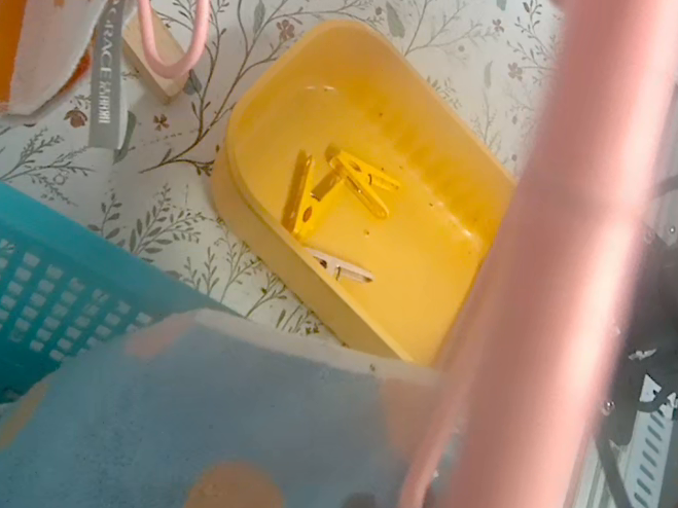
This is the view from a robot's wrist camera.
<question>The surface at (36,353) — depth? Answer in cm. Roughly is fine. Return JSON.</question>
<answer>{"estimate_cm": 36}</answer>
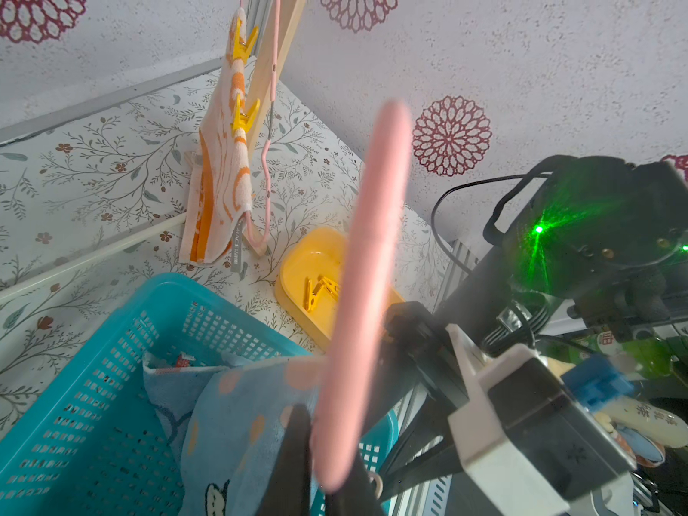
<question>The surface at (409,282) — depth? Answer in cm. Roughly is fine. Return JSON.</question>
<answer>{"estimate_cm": 65}</answer>
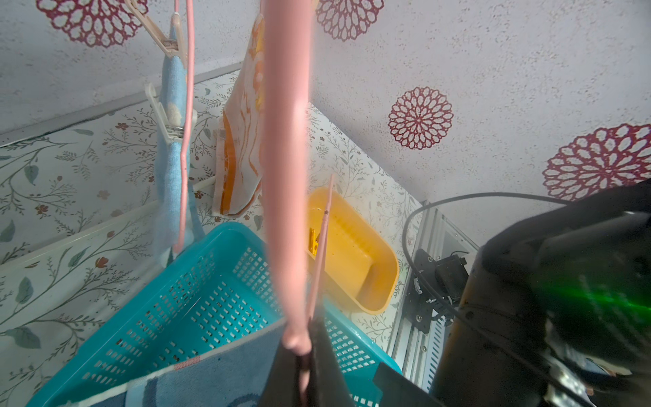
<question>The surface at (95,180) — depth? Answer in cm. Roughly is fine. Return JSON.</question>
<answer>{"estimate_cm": 37}</answer>
